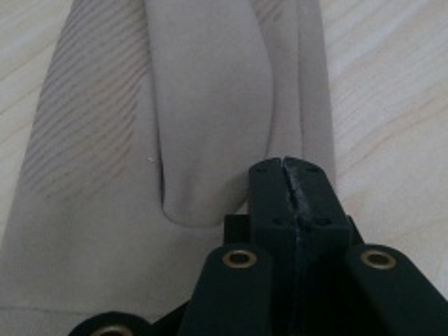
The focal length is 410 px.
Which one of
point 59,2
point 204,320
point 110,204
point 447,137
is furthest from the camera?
point 59,2

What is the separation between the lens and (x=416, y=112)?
12.6 cm

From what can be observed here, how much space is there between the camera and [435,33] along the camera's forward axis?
5.38 inches

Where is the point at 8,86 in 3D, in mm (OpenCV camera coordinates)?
(-73, -28, 144)

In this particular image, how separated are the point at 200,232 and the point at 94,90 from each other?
53 millimetres

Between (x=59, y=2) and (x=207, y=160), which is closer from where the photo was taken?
(x=207, y=160)

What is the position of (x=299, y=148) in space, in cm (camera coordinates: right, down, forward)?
(1.9, -0.5, 10.4)

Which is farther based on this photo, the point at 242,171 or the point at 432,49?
the point at 432,49

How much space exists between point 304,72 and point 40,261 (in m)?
0.086

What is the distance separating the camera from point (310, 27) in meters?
0.136

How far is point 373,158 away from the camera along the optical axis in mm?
121

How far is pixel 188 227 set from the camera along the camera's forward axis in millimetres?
95

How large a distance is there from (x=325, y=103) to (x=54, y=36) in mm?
100

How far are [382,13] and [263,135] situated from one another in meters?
0.075

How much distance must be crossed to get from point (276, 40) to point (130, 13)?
4.9 centimetres

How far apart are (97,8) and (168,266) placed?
0.092m

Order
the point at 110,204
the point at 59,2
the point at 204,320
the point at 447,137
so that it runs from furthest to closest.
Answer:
the point at 59,2, the point at 447,137, the point at 110,204, the point at 204,320

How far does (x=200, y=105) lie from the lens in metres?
0.107

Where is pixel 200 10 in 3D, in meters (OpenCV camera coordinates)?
(-0.007, -0.048, 0.125)

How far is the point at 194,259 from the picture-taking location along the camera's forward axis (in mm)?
92

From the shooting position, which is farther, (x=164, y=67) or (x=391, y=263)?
(x=164, y=67)

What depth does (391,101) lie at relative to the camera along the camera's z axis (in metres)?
0.128

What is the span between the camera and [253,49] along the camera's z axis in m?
0.117
